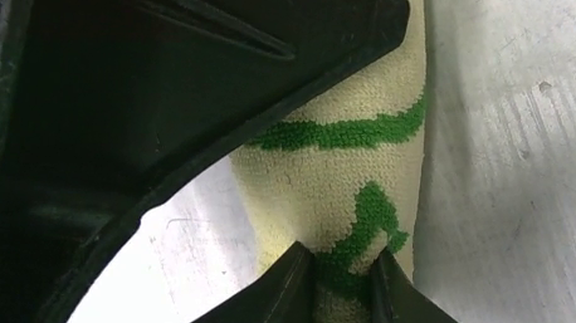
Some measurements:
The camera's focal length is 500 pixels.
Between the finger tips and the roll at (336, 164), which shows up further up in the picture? the roll at (336, 164)
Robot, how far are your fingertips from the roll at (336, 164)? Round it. 3 centimeters
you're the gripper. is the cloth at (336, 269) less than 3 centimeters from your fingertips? yes
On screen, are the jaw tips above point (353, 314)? yes
